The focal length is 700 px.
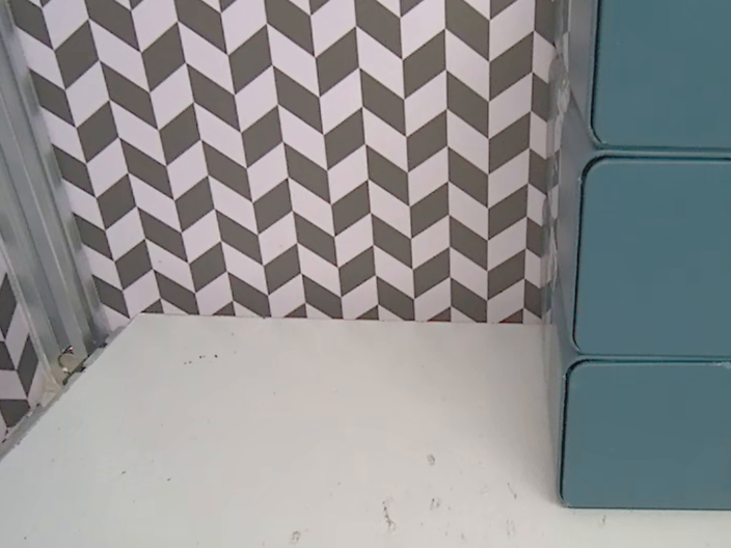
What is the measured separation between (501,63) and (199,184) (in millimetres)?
208

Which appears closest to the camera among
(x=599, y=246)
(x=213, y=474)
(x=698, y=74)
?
(x=698, y=74)

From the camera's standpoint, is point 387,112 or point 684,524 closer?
point 684,524

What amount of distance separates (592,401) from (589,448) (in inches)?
0.90

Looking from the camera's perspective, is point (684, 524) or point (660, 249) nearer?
point (660, 249)

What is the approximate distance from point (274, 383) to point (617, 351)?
0.21 metres

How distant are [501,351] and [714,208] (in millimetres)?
205

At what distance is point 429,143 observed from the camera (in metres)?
0.45

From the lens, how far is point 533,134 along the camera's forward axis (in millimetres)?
441

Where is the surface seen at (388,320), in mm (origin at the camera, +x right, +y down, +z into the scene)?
(22, 34, 501)

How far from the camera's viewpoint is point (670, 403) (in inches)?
10.67

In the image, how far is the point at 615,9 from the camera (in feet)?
0.72

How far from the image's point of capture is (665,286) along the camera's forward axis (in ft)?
0.82

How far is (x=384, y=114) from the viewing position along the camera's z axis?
0.45 m

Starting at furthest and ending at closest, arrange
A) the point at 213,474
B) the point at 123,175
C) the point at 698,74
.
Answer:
the point at 123,175 → the point at 213,474 → the point at 698,74

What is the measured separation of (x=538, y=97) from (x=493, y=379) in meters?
0.17

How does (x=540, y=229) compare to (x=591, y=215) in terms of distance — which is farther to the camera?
(x=540, y=229)

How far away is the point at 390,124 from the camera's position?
1.487ft

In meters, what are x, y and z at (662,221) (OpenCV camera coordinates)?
(0.107, -0.017, 0.239)

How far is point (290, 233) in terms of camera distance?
1.612 feet

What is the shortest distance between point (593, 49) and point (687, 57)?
0.03 m

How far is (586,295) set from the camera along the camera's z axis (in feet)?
0.84

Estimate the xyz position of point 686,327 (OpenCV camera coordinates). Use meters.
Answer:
(0.125, 0.019, 0.254)
